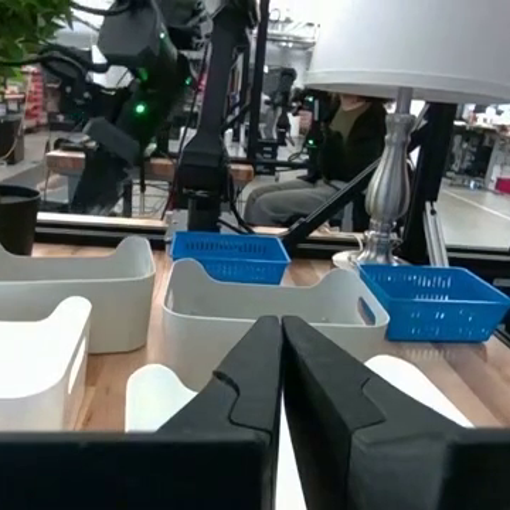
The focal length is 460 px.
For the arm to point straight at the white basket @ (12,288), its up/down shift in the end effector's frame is 0.11 m down.
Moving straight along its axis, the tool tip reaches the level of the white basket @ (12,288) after 0.28 m.
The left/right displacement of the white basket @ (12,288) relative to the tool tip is 0.22 m to the left.
